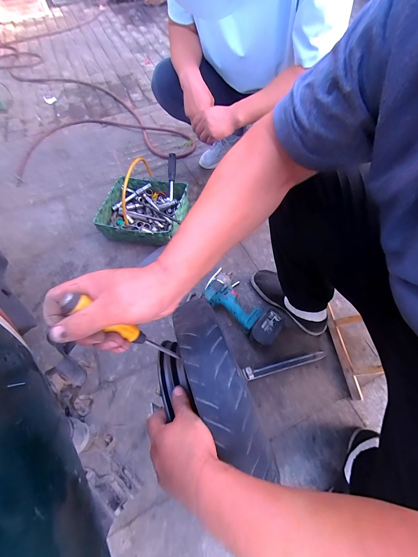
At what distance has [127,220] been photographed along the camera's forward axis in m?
0.896

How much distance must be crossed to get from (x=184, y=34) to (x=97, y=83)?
1.471m

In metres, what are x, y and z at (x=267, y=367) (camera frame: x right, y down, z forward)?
(0.170, 0.257, 0.659)

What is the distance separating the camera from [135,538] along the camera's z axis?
1.657 feet

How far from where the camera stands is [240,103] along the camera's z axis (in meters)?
0.688

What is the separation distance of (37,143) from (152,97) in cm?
86.4

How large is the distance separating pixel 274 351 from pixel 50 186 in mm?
1271

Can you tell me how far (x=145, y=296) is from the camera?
0.241 meters

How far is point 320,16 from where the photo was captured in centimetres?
53.3

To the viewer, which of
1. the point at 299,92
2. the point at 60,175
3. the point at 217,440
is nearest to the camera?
the point at 299,92

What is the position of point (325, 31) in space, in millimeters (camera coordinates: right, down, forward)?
(282, -596, 552)

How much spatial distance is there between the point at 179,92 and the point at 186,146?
42.8 cm

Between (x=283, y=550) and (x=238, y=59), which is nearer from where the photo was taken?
(x=283, y=550)

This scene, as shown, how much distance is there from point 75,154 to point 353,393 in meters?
1.617

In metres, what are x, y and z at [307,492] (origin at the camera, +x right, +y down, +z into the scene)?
(0.092, 0.200, 0.213)

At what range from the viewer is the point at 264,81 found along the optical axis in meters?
0.768

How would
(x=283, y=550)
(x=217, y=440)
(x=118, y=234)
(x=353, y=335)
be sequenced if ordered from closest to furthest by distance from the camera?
(x=283, y=550) → (x=217, y=440) → (x=353, y=335) → (x=118, y=234)

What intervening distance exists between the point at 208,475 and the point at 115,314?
0.188 metres

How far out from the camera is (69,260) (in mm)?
904

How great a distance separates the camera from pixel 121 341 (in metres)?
0.265

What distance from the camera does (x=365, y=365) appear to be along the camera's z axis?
0.660m

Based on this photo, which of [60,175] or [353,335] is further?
[60,175]

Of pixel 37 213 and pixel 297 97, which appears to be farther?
pixel 37 213
